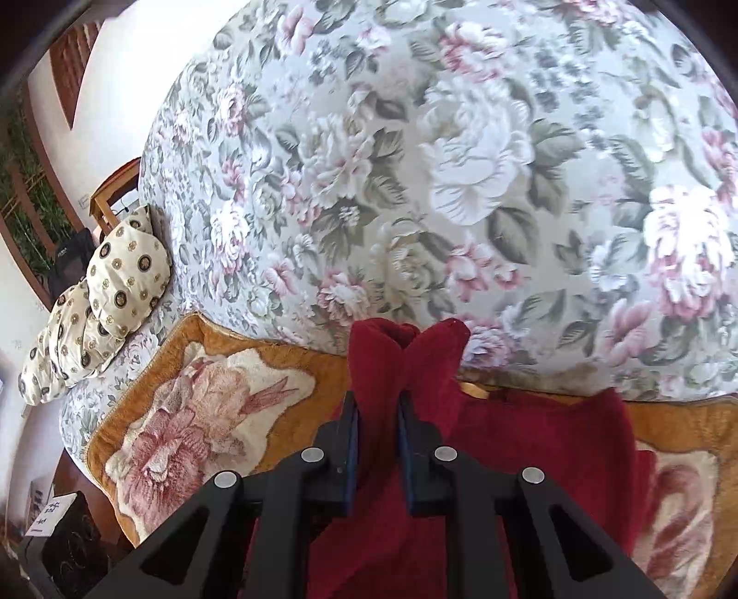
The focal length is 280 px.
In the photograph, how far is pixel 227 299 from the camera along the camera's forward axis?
0.47 metres

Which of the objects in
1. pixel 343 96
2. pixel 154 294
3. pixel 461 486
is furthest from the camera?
pixel 154 294

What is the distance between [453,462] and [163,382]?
0.62 metres

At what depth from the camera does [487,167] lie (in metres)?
0.20

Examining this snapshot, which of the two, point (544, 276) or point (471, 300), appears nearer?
point (544, 276)

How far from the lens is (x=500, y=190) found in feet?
0.66

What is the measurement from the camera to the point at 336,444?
0.271ft

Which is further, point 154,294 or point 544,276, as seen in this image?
point 154,294

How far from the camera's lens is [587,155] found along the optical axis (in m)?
0.15

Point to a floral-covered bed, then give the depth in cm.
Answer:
[461,161], 20.9 cm

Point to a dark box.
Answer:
[69, 530]

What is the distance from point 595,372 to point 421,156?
0.26 meters

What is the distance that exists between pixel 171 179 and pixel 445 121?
21.41 inches

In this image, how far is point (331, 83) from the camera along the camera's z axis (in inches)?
8.44

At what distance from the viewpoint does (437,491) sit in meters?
0.07

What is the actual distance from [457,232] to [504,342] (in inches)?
4.40

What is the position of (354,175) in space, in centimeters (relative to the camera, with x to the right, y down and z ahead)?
(-1.8, -15.7, 26.4)

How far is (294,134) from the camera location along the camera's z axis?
0.27 metres

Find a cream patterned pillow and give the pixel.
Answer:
[106,286]

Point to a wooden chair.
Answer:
(111, 194)

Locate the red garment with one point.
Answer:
(397, 364)

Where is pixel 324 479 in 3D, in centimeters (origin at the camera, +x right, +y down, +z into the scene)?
(-1.3, 4.2, 7.0)
